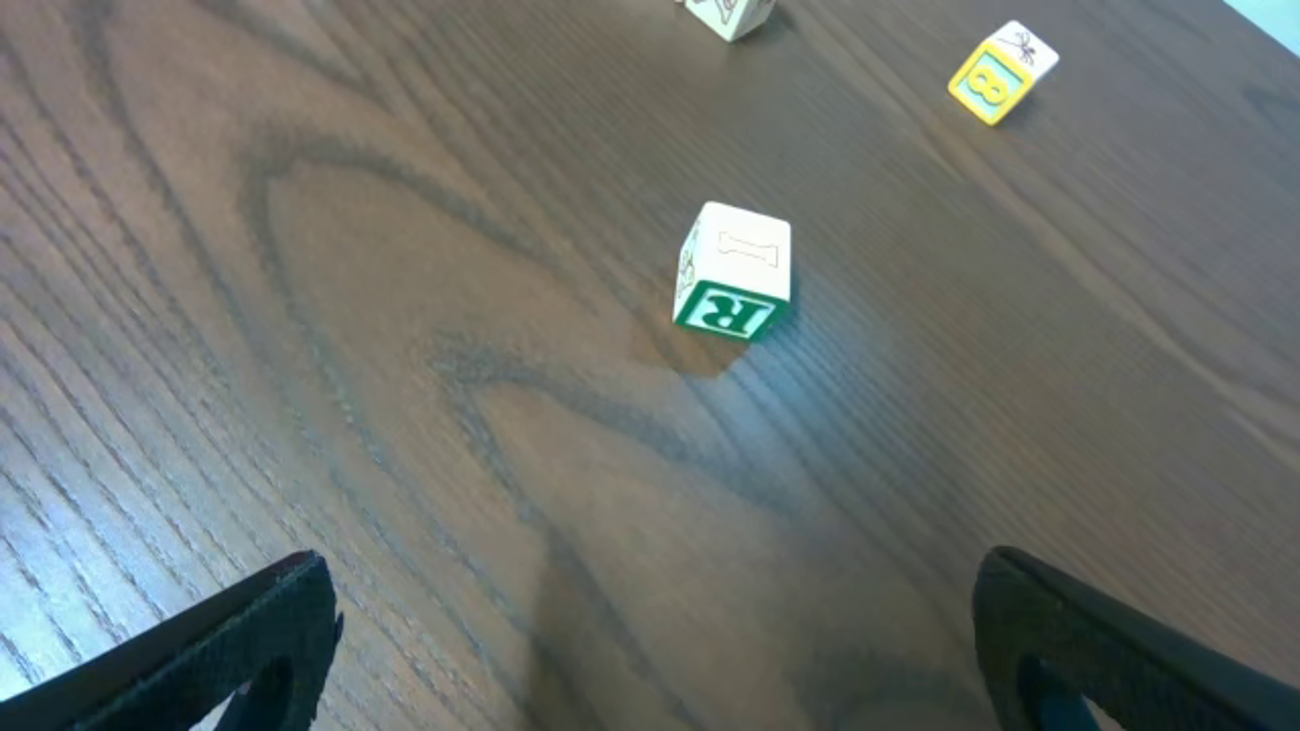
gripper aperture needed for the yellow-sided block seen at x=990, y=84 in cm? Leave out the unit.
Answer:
3.0
